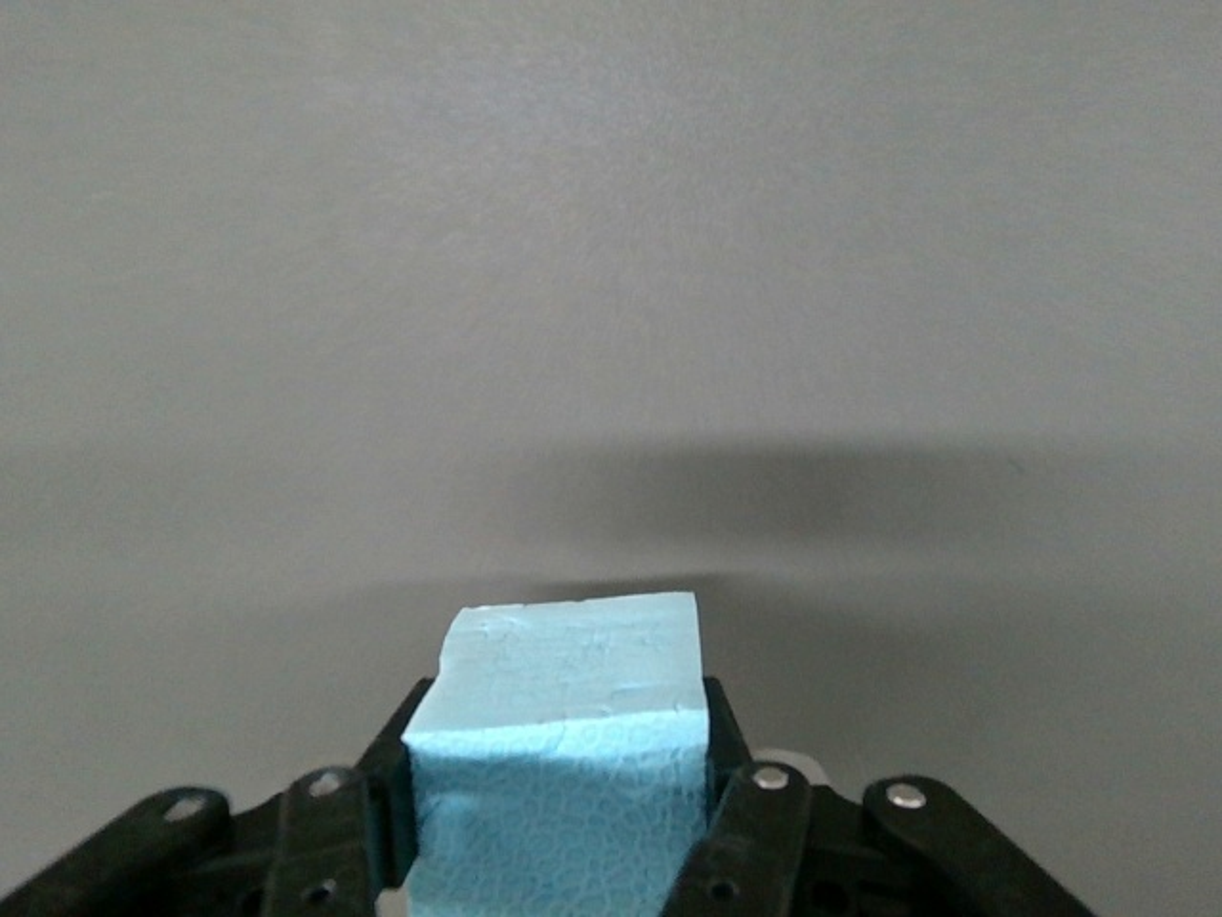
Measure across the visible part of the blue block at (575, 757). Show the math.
Real span ≈ 5.2 cm
Edges: (414, 763), (706, 753)
Span in the image = sqrt((706 - 414)^2 + (763 - 753)^2) = 292 px
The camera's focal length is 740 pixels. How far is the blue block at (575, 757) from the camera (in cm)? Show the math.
Distance = focal length * real span / span in the image = 740 * 5.2 / 292 = 13.2 cm
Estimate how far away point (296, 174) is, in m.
0.218
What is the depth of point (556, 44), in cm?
20.8
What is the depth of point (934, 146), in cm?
20.9
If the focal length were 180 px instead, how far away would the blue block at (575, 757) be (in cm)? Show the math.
Distance = focal length * real span / span in the image = 180 * 5.2 / 292 = 3.2 cm
